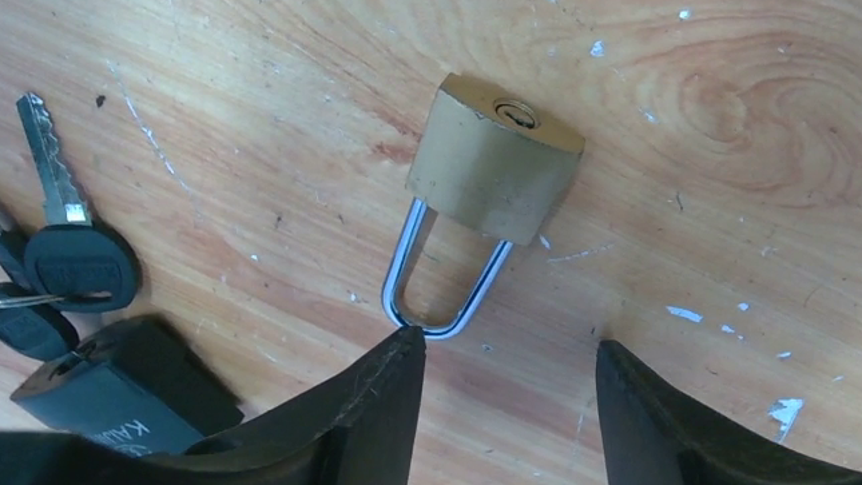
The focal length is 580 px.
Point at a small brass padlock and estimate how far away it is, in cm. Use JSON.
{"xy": [496, 159], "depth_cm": 11.0}
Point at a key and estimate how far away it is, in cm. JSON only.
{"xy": [79, 258], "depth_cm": 16.2}
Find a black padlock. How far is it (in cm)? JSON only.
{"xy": [130, 393], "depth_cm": 17.1}
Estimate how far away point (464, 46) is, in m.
0.113
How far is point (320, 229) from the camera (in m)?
0.149
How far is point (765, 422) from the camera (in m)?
0.154
